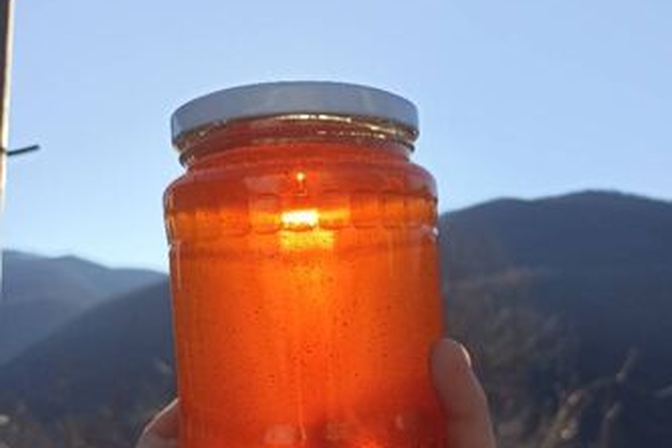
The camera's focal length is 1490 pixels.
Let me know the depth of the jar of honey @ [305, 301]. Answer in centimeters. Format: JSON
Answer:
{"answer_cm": 49.4}
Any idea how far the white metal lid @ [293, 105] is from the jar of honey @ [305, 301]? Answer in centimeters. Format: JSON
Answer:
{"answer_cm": 6.6}
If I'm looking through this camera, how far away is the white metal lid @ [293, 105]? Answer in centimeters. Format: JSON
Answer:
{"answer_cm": 49.8}
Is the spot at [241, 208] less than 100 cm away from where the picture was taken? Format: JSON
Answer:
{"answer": true}
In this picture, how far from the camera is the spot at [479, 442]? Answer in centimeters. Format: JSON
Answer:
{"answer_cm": 53.1}
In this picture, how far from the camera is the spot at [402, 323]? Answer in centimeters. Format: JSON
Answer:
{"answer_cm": 51.2}
